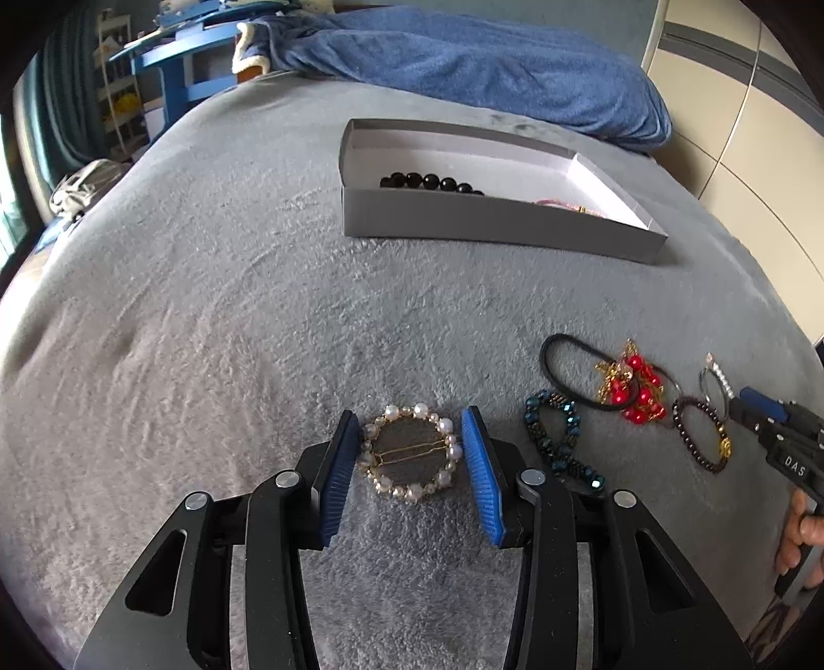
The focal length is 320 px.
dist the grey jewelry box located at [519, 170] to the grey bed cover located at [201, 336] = 35.4 cm.
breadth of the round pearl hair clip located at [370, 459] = 3.7 cm.
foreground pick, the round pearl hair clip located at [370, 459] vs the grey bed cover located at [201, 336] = The round pearl hair clip.
